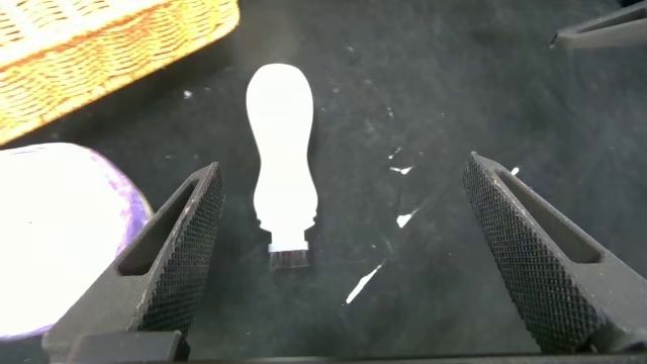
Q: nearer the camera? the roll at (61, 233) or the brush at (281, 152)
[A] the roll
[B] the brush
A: A
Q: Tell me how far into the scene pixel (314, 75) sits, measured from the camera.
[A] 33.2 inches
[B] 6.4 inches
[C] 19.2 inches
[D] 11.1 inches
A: D
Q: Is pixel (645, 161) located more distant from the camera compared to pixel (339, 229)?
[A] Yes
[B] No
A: A
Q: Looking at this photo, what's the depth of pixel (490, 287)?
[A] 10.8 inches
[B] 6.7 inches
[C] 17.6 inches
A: A
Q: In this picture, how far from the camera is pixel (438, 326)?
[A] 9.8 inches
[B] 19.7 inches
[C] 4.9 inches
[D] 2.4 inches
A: A
